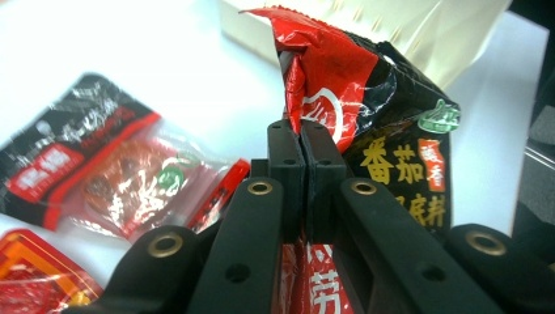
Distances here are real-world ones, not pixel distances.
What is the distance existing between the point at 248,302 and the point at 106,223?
166 millimetres

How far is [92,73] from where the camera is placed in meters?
0.221

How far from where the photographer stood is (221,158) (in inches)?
8.91

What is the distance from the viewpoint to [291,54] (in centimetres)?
11.4

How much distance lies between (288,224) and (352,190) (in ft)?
0.075

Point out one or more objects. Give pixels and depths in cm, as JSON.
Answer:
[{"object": "packet", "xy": [372, 106], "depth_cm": 12.7}]

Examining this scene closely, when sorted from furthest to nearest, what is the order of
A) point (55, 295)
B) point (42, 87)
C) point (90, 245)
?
point (42, 87)
point (90, 245)
point (55, 295)

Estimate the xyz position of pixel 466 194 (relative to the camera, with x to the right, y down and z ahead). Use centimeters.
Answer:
(16.4, 3.2, 24.4)

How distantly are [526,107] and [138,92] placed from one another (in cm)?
40.2

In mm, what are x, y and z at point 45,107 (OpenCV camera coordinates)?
(-190, -40, 230)

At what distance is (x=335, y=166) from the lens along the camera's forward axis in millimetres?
84

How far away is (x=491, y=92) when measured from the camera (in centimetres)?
31.4

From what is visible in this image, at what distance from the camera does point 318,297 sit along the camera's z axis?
0.367 ft

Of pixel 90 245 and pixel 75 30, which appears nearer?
pixel 90 245

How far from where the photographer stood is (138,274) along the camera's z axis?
52 mm

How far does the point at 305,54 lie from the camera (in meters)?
0.112

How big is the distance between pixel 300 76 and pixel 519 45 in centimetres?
40.8

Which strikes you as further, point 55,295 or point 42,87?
point 42,87
